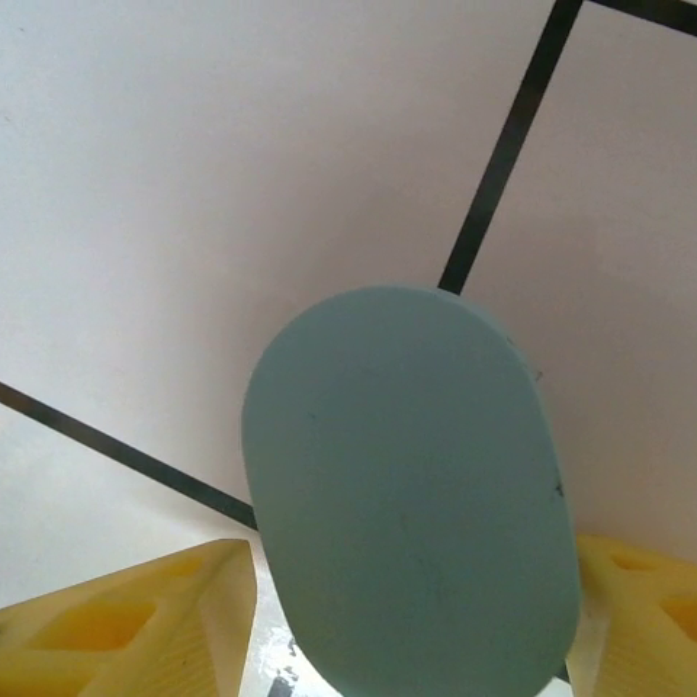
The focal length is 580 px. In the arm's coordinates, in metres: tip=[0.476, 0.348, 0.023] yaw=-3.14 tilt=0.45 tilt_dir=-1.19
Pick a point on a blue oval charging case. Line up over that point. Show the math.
Blue oval charging case: pixel (414, 500)
Spot straight below the gripper: (402, 566)
Gap right in the picture ≈ 0.004 m
Gap up in the picture ≈ 0.016 m
Picture right, in the arm's axes = (cos(yaw), sin(yaw)) = (cos(-3.14), sin(-3.14)) = (-1.000, -0.002)
Picture up, in the arm's axes = (-sin(yaw), cos(yaw)) = (0.002, -1.000)
Move = gap right * picture right + gap up * picture up = 0.004 * (-1.000, -0.002) + 0.016 * (0.002, -1.000) = (-0.004, -0.016) m
Goal = tip + move = (0.476, 0.348) + (-0.004, -0.016) = (0.472, 0.332) m
Distance to move = sqrt((-0.004)^2 + (-0.016)^2) = 0.016 m
Lined up already (within 0.02 m)? 0.016 < 0.02, so yes
